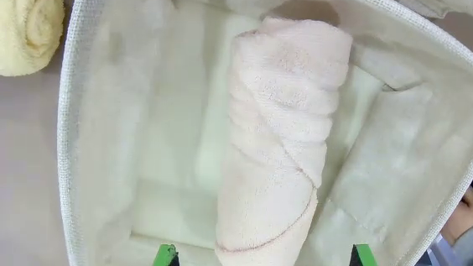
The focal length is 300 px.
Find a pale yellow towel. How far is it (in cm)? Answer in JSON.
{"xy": [30, 23], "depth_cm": 13.8}
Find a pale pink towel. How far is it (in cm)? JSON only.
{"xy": [277, 139], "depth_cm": 18.2}
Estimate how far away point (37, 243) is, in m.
0.305
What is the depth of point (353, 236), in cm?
26.4
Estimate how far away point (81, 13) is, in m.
0.094
